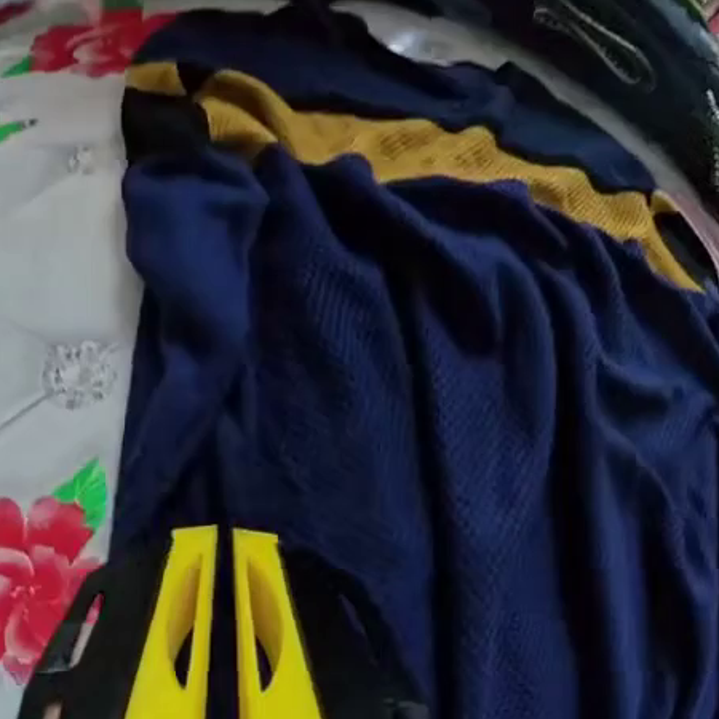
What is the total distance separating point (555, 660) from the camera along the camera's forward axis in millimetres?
186

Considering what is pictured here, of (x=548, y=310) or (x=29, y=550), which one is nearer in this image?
(x=29, y=550)

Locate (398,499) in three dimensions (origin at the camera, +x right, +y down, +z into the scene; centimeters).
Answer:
(1.8, 5.8, 19.1)

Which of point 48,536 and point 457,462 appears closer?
point 48,536

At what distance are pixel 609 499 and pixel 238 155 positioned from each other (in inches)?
10.72

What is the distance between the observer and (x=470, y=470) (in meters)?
0.206

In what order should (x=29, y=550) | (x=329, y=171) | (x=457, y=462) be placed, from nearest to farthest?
(x=29, y=550)
(x=457, y=462)
(x=329, y=171)

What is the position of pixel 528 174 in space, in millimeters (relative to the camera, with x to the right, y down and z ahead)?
(125, -140, 327)

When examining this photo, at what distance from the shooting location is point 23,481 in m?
0.150

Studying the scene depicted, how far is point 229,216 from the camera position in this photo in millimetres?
231

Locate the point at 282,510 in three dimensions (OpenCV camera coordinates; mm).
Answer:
(-30, 60, 173)

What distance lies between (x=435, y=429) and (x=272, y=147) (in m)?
0.175

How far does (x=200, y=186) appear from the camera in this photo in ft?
0.773

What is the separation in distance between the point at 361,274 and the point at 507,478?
0.121 m

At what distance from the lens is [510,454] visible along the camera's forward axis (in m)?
0.219

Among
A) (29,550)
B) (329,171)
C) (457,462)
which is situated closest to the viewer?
(29,550)

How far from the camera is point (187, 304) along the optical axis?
19.9 cm

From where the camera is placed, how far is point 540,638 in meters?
0.188

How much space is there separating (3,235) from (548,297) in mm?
308

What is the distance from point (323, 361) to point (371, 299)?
0.046 m

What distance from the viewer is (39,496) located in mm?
150

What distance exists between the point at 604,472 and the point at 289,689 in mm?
226
